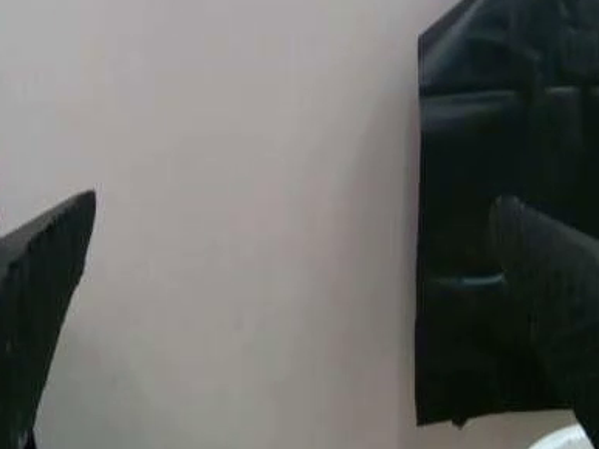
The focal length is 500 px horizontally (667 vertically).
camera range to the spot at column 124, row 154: 19.6 inches
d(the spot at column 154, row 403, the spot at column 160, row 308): 3.4 inches
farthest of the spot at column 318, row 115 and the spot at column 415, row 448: the spot at column 415, row 448
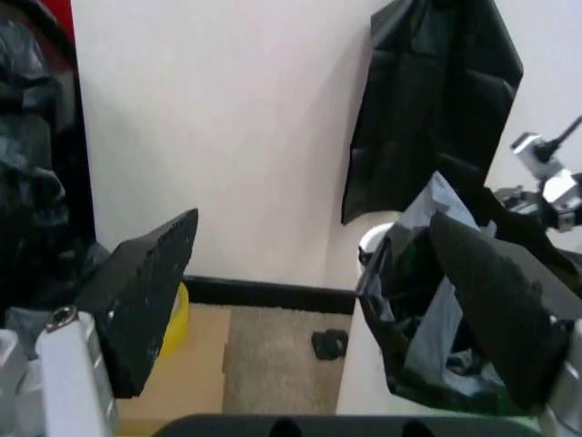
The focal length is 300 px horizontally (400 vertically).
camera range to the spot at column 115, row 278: 3.2 inches
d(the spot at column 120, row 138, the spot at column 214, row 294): 11.4 inches
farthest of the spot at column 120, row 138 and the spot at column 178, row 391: the spot at column 120, row 138
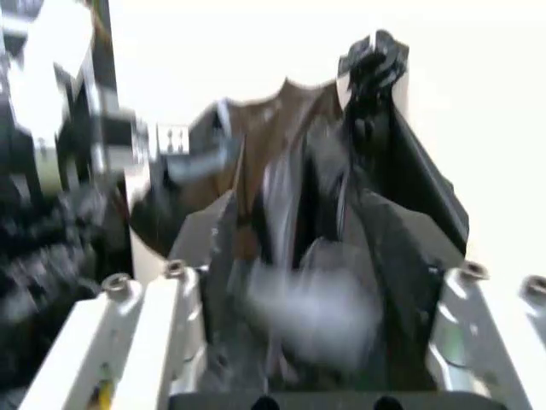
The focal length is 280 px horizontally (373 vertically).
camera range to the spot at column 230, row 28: 19.1 inches
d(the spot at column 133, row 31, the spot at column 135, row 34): 0.3 inches
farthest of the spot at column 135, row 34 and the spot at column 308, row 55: the spot at column 135, row 34
